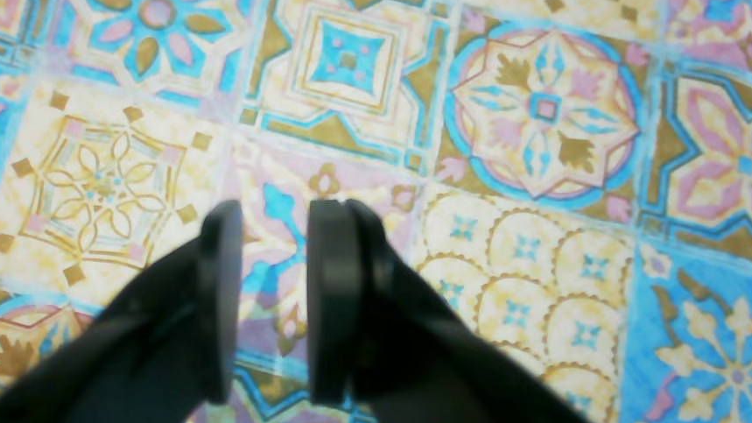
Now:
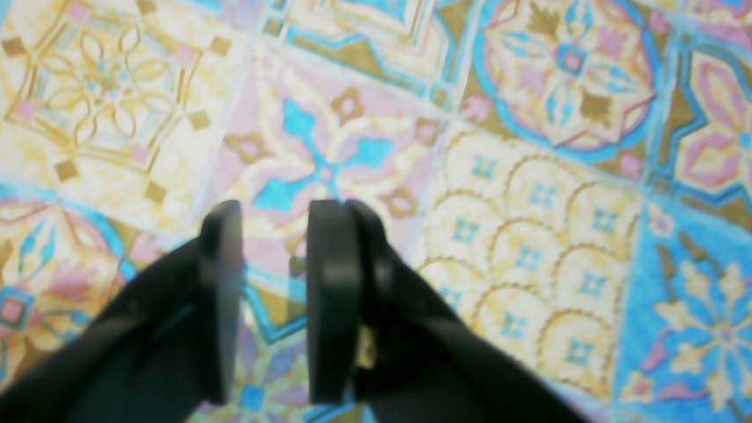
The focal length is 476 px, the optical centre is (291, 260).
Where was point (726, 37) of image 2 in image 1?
[716, 56]
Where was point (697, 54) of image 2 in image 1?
[683, 81]
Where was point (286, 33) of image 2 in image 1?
[261, 120]
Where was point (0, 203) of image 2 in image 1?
[20, 311]
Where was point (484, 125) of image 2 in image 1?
[461, 185]
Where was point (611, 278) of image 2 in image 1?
[606, 326]
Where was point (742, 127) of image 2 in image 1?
[742, 151]
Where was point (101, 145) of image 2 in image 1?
[102, 248]
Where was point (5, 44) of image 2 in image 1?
[15, 166]
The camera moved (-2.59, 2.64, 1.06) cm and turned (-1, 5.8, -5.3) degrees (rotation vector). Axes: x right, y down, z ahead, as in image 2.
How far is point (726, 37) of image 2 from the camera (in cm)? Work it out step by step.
Match in image 1: (716, 56)
Lens distortion: too large to triangulate
Estimated depth ≈ 21.8 cm
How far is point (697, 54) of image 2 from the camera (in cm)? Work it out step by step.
Match in image 1: (683, 81)
Lens distortion: small
Corrected for the turn = (683, 81) rotated by (1, -5.8, 5.3) degrees = (624, 118)
Parallax in x = 624 - 697 = -73 px
Pixels from centre = 624 - 291 = 333 px
Depth = (focal length · move right - pixels from centre · move ahead) / parallax = (476 · (-2.59) - 333 · 1.06) / (-73) = (-1232.84 - 352.98) / (-73) = -1585.82 / (-73) = 21.7 cm
